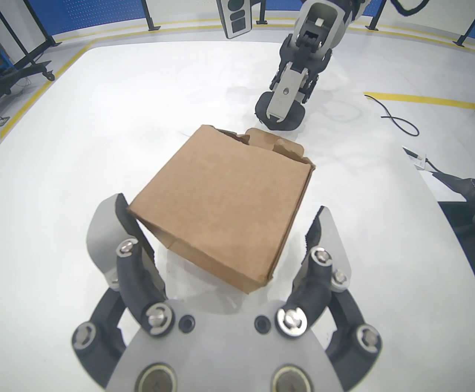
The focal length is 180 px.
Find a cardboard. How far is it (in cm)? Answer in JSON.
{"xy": [221, 204], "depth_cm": 9.4}
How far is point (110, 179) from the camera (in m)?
0.205
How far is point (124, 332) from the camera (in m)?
0.128
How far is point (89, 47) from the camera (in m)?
2.052
